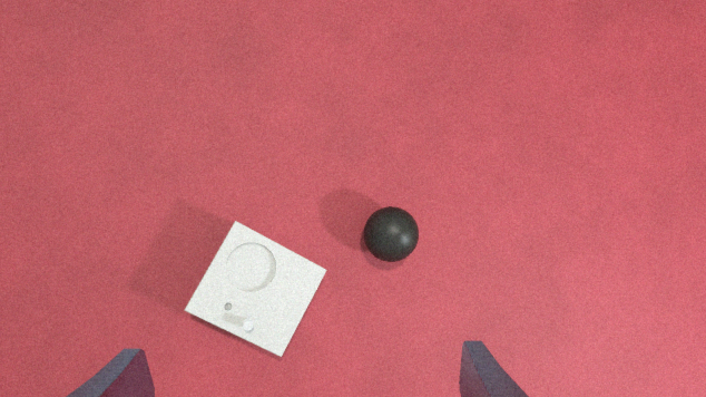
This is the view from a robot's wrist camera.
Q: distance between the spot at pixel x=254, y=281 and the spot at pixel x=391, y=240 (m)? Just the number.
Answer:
0.099
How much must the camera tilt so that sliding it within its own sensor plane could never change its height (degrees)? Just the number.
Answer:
16
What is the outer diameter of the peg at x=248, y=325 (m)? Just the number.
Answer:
0.006
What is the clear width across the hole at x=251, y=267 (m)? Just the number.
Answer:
0.033
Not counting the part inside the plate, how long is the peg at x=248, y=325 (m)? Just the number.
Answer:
0.011
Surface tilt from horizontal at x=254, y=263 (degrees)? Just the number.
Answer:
0
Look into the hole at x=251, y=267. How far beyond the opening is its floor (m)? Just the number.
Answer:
0.003
